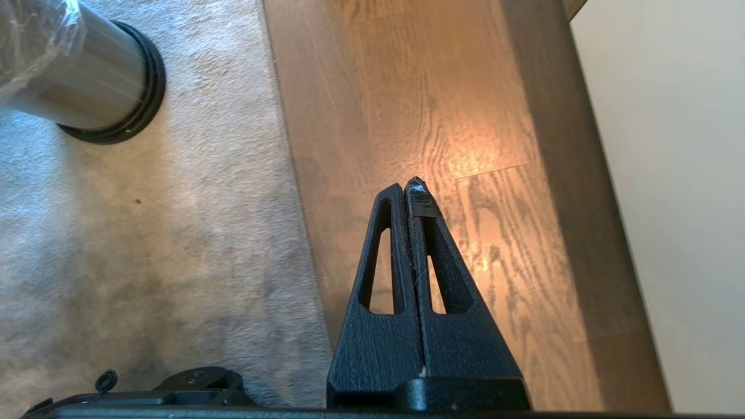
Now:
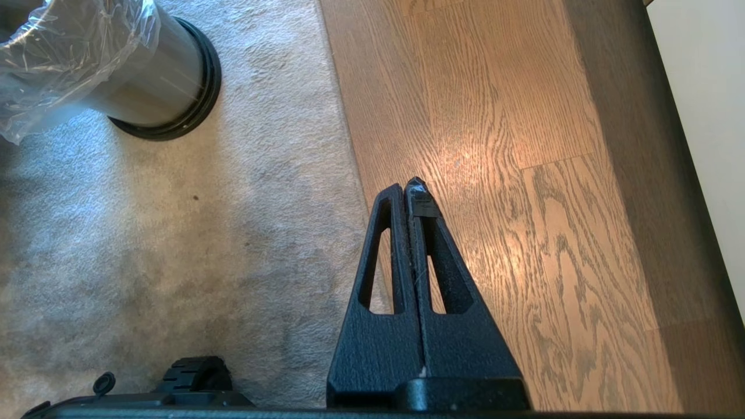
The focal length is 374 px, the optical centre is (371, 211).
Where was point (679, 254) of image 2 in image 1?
[610, 266]
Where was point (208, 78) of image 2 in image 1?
[151, 84]
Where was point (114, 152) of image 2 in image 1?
[60, 155]
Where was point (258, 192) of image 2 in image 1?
[198, 197]
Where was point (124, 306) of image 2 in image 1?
[65, 306]
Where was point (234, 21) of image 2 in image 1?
[180, 27]
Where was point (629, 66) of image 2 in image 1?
[566, 79]
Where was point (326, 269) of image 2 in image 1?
[262, 274]
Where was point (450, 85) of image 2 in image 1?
[389, 95]
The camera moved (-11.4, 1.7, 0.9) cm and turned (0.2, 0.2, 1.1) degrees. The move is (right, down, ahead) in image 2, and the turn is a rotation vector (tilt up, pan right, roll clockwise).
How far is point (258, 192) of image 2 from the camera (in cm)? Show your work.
In image 1: (198, 197)
Lens distortion: small
Corrected for the turn = (198, 197) rotated by (-0.2, -0.2, -1.1) degrees = (196, 202)
Disparity in x = 196 − 258 = -62 px
Pixels from centre = 196 − 371 = -175 px
Depth = (focal length × move right − pixels from centre × move ahead) / disparity = (374 × (-11.4) − (-175) × 0.9) / (-62) = (-4263.6 − (-157.5)) / (-62) = -4106.1 / (-62) = 66.2 cm
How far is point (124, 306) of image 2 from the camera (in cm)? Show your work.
In image 1: (65, 306)
Lens distortion: small
Corrected for the turn = (65, 306) rotated by (-0.2, -0.2, -1.1) degrees = (64, 314)
Disparity in x = 64 − 124 = -60 px
Pixels from centre = 64 − 371 = -307 px
Depth = (focal length × move right − pixels from centre × move ahead) / disparity = (374 × (-11.4) − (-307) × 0.9) / (-60) = (-4263.6 − (-276.3)) / (-60) = -3987.3 / (-60) = 66.5 cm
